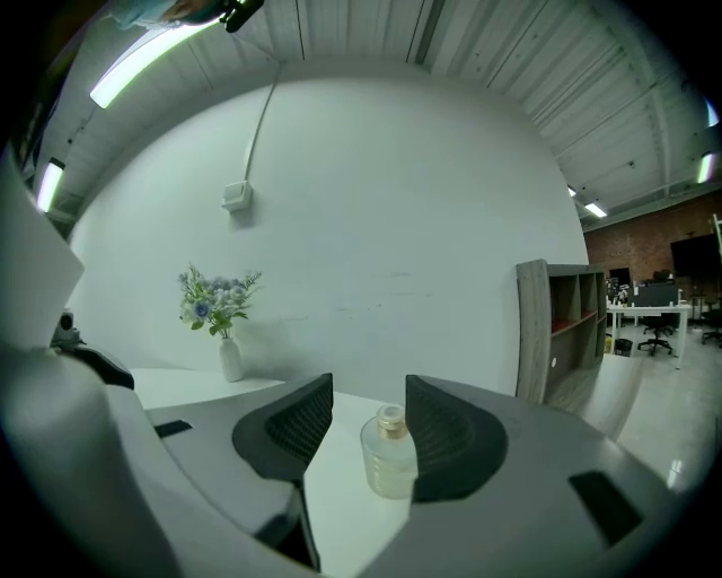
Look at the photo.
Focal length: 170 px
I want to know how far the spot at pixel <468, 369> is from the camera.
about 524 mm
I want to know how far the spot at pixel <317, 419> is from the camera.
about 83 mm
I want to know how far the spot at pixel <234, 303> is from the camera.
about 374 mm
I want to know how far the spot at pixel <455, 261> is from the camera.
about 541 mm
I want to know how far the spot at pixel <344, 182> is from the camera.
about 529 mm
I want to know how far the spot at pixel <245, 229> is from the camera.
about 496 mm
